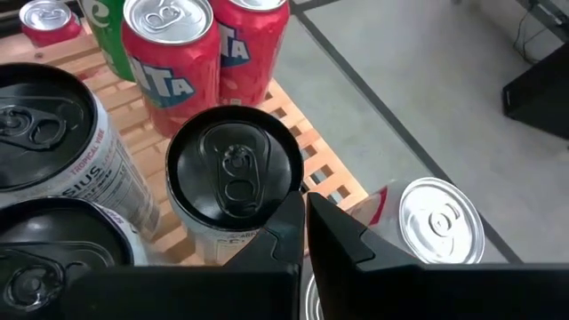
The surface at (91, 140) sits 0.11 m from the camera.
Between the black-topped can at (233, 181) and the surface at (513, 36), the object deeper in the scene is the surface at (513, 36).
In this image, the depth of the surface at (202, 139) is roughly 0.12 m.
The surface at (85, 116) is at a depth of 0.11 m.
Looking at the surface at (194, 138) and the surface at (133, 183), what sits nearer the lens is the surface at (194, 138).
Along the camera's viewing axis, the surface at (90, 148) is 0.11 m out.
